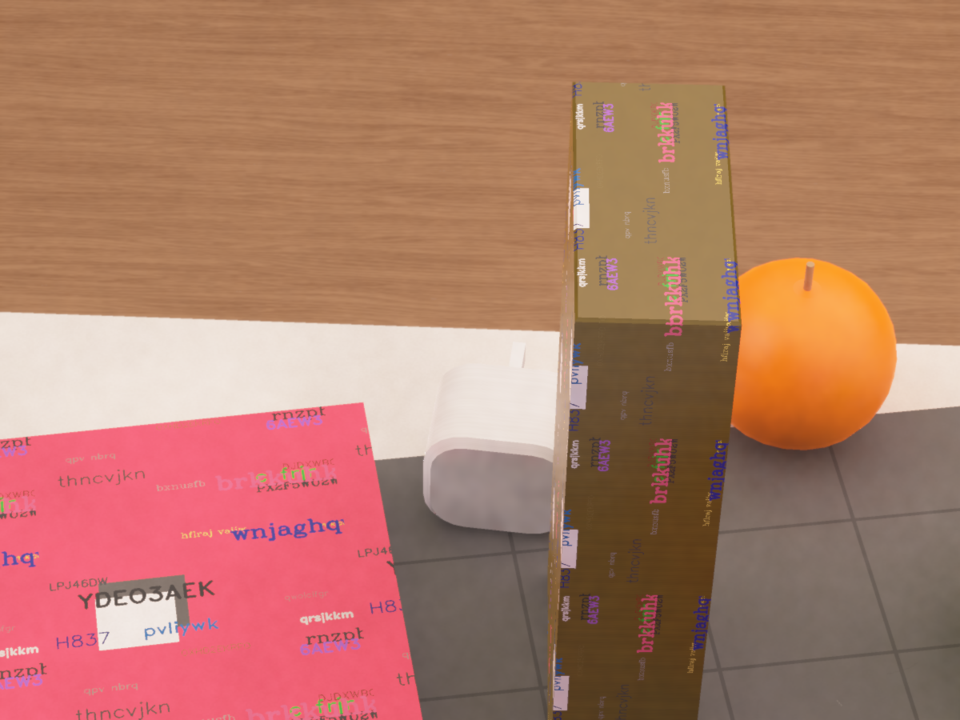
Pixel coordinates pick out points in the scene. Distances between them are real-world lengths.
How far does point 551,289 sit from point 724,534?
1.35 m

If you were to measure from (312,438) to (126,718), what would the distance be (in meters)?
0.12

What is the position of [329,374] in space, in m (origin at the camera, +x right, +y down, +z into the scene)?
(-0.049, 0.005, 0.933)

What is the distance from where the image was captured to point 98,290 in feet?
7.27

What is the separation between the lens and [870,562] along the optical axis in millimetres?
877

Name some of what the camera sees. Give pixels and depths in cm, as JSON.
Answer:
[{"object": "charger", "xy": [493, 446], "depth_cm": 85.6}]

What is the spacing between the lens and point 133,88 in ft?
7.85

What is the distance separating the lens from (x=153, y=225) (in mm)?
2271

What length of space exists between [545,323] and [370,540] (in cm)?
136.4

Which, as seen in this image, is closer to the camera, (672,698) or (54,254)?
(672,698)

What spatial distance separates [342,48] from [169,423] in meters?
1.59

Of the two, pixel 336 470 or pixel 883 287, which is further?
pixel 883 287

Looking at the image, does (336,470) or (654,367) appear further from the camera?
(336,470)

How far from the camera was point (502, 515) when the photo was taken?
0.88 m

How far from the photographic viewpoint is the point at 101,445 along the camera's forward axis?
0.86m

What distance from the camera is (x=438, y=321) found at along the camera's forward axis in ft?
7.21

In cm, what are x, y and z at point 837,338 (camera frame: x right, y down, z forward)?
(10.9, -0.7, 87.3)

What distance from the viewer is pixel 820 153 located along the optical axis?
2348 mm
